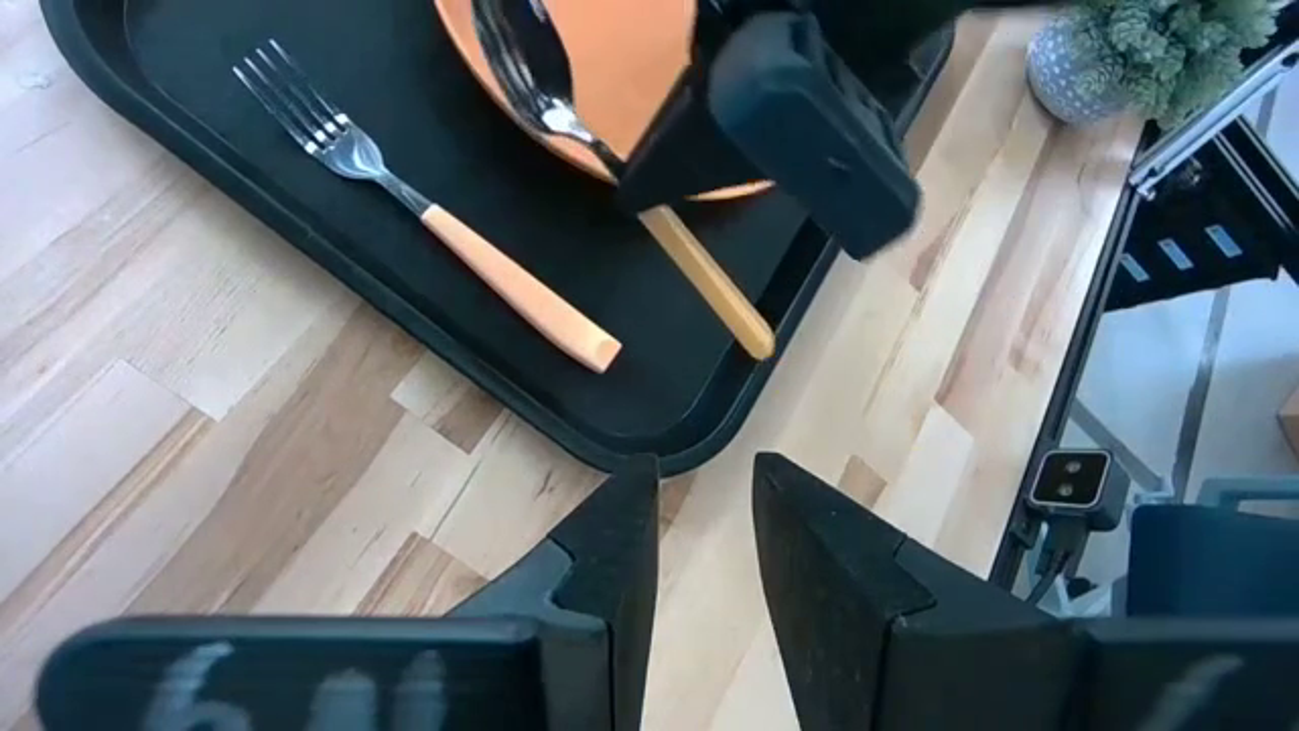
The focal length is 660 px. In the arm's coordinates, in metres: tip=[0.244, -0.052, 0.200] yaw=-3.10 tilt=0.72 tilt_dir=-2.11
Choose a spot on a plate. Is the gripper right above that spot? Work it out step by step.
Plate: at (624, 37)
Where the gripper would land: (475, 513)
Gap right in the picture ≈ 0.065 m
Gap up in the picture ≈ 0.264 m
Picture right, in the arm's axes = (cos(yaw), sin(yaw)) = (cos(-3.10), sin(-3.10)) = (-0.999, -0.042)
Picture up, in the arm's axes = (-sin(yaw), cos(yaw)) = (0.042, -0.999)
Move = gap right × picture right + gap up × picture up = 0.065 × (-0.999, -0.042) + 0.264 × (0.042, -0.999) = (-0.054, -0.266) m
Goal = tip + move = (0.244, -0.052) + (-0.054, -0.266) = (0.190, -0.318) m
Distance to move = √((-0.054)² + (-0.266)²) = 0.271 m
Lined up (within 0.02 m)? 0.271 ≥ 0.02, so no
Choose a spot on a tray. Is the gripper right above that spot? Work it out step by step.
Tray: at (151, 49)
Where the gripper would land: (475, 513)
Gap right in the picture ≈ -0.146 m
Gap up in the picture ≈ 0.189 m
Picture right, in the arm's axes = (cos(yaw), sin(yaw)) = (cos(-3.10), sin(-3.10)) = (-0.999, -0.042)
Picture up, in the arm's axes = (-sin(yaw), cos(yaw)) = (0.042, -0.999)
Move = gap right × picture right + gap up × picture up = -0.146 × (-0.999, -0.042) + 0.189 × (0.042, -0.999) = (0.154, -0.183) m
Goal = tip + move = (0.244, -0.052) + (0.154, -0.183) = (0.398, -0.235) m
Distance to move = √(0.154² + (-0.183)²) = 0.239 m
Lined up (within 0.02 m)? 0.239 ≥ 0.02, so no
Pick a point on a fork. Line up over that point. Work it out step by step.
Fork: at (313, 120)
Where the gripper would land: (475, 513)
Gap right in the picture ≈ -0.084 m
Gap up in the picture ≈ 0.173 m
Picture right, in the arm's axes = (cos(yaw), sin(yaw)) = (cos(-3.10), sin(-3.10)) = (-0.999, -0.042)
Picture up, in the arm's axes = (-sin(yaw), cos(yaw)) = (0.042, -0.999)
Move = gap right × picture right + gap up × picture up = -0.084 × (-0.999, -0.042) + 0.173 × (0.042, -0.999) = (0.091, -0.169) m
Goal = tip + move = (0.244, -0.052) + (0.091, -0.169) = (0.335, -0.221) m
Distance to move = √(0.091² + (-0.169)²) = 0.192 m
Lined up before moving (within 0.02 m)? 0.192 ≥ 0.02, so no
